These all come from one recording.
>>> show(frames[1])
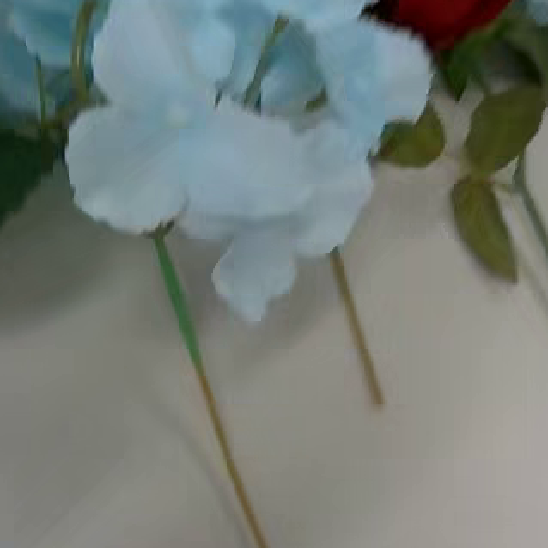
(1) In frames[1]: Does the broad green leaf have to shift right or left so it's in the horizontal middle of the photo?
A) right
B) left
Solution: B) left
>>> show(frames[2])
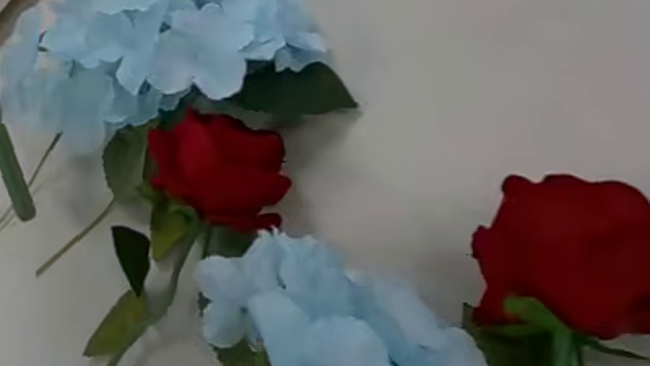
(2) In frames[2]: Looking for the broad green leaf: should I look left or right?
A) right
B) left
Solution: B) left
